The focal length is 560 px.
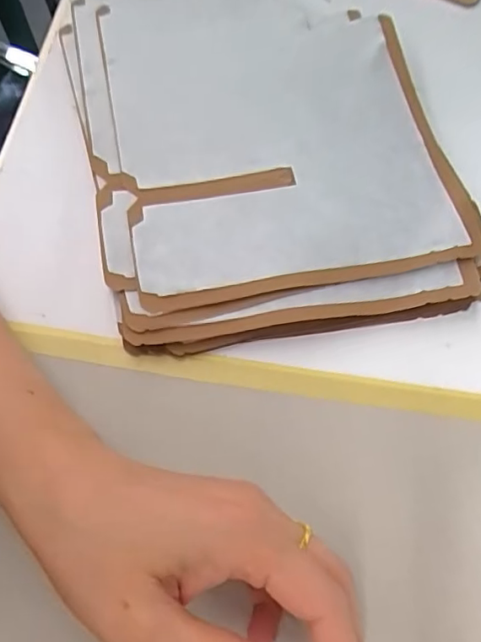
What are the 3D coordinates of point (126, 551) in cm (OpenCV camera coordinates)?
(-3.9, 7.8, 18.7)

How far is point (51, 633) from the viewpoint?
236mm

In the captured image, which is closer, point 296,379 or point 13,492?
point 13,492

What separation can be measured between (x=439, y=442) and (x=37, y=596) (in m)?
0.202

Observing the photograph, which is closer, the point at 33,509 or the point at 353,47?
the point at 33,509

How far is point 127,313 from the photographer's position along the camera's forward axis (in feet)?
0.952

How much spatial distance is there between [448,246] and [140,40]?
0.236 m

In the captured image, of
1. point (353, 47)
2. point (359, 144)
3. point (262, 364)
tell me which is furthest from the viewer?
point (353, 47)

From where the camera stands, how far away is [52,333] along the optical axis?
296 mm

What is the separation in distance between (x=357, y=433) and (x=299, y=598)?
103mm

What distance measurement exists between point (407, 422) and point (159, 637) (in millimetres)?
161

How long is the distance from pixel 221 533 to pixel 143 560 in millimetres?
28

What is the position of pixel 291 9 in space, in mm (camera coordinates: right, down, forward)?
(35, -214, 392)

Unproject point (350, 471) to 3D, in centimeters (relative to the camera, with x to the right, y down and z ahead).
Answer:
(5.4, 7.3, 27.2)

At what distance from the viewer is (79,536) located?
18.8 centimetres

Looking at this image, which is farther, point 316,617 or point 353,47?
point 353,47

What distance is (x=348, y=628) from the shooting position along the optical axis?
196 millimetres

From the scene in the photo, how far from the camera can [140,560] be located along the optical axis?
0.612ft

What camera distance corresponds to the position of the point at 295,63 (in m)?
0.369

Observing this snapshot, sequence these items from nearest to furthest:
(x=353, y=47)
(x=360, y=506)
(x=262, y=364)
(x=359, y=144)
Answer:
(x=360, y=506)
(x=262, y=364)
(x=359, y=144)
(x=353, y=47)

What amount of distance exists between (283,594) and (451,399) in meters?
0.147

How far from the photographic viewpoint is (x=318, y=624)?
7.67 inches

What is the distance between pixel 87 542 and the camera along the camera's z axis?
187 millimetres
